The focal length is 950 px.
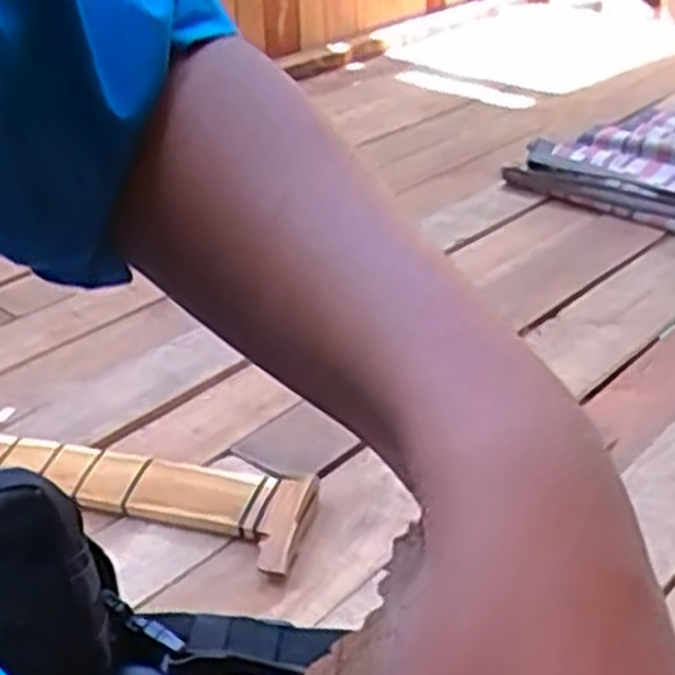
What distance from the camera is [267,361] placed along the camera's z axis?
292mm

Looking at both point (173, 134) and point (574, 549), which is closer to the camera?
point (574, 549)

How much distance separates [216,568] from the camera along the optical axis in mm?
718

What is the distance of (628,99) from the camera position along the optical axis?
140.9 cm

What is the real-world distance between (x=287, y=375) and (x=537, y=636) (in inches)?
5.00

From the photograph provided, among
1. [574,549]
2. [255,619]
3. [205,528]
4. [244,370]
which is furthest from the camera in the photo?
[244,370]

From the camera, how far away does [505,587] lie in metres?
0.183

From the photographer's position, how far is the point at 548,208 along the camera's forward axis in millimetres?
1261

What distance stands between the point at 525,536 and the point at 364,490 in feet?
2.110

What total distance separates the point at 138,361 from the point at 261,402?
0.481ft

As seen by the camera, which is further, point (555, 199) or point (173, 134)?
point (555, 199)

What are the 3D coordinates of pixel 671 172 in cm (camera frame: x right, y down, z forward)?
(45.0, -22.2, 128.7)

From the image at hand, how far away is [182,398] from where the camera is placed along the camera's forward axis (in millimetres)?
907

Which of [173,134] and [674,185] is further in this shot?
[674,185]

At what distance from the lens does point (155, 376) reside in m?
0.929

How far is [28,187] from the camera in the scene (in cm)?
26.1

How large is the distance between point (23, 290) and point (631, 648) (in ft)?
3.434

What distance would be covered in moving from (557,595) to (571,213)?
3.636ft

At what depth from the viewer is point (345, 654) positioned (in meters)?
0.287

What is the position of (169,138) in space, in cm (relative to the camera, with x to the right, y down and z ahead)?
(-5.1, -6.0, 29.3)

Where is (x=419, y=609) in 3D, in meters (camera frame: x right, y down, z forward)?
(0.018, 0.061, 0.213)

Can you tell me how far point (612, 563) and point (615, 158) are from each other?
1245 millimetres

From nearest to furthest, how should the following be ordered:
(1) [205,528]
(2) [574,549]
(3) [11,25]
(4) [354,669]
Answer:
(2) [574,549], (3) [11,25], (4) [354,669], (1) [205,528]
